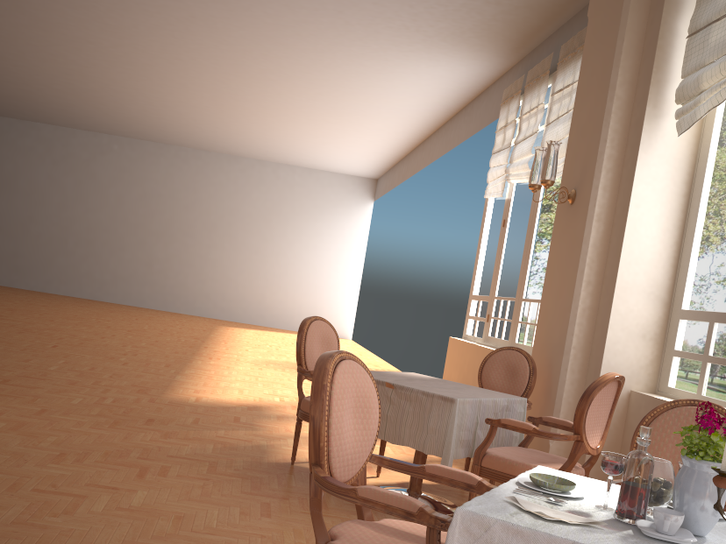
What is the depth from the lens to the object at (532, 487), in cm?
202.2
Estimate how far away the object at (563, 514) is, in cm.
173.5
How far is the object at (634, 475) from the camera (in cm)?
180.1
